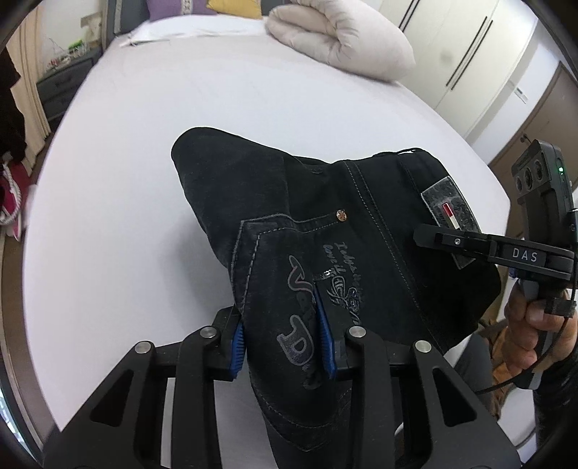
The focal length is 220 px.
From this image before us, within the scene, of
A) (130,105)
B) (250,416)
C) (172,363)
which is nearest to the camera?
(172,363)

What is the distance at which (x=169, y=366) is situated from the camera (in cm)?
6.2

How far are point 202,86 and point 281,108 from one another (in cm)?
20.7

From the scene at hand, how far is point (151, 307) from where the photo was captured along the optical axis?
0.198 meters

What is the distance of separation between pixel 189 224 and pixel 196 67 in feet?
1.814

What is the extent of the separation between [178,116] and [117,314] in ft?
1.168

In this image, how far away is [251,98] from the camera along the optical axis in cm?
42.7

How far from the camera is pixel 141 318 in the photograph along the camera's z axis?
0.621ft

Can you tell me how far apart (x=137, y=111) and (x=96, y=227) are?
0.928ft

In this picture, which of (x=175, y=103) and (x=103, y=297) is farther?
(x=175, y=103)

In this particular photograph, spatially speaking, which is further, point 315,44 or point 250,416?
point 315,44

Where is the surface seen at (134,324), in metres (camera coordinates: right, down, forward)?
(-0.163, 0.096, 0.184)

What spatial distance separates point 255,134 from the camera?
363 mm

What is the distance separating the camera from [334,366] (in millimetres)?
68

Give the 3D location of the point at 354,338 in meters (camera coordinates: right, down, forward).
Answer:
(0.026, 0.040, 0.076)

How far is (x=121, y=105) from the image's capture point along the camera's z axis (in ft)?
1.104

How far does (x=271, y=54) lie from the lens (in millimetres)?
655

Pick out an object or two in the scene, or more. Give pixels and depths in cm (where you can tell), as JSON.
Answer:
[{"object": "nightstand", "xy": [60, 84]}, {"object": "rolled beige duvet", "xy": [343, 40]}, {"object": "white bed", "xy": [145, 144], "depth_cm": 29.7}]
